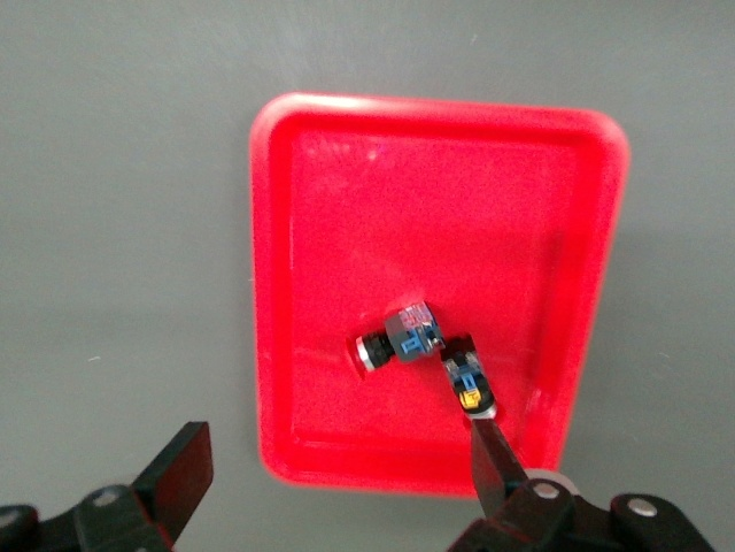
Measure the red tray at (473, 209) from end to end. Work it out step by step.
Real size ≈ 33.1 cm
Endpoints: (417, 491), (442, 101)
Size in the image = √((442 - 417)² + (491 - 101)²) = 391 px
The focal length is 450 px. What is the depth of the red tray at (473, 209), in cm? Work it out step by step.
Distance = focal length · real size / size in the image = 450 · 33.1 / 391 = 38.1 cm
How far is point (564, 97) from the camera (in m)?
0.322
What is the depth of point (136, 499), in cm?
10.5
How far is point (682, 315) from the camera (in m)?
0.371
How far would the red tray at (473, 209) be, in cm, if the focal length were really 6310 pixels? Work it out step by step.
Distance = focal length · real size / size in the image = 6310 · 33.1 / 391 = 534.2 cm
